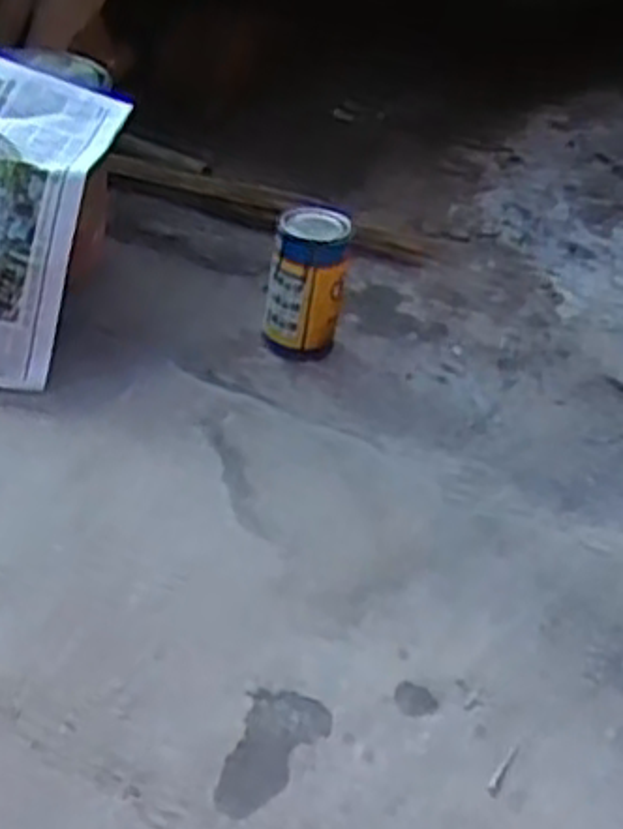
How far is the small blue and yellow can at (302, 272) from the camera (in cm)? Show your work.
Opposite edges: (317, 206), (295, 357)
True size ≈ 14.7 cm
Apparent size = √((317 − 295)² + (357 − 206)²) = 153 px
Focal length ≈ 1150 px
Distance from the camera = focal length × true size ÷ apparent size = 1150 × 14.7 ÷ 153 = 110.5 cm
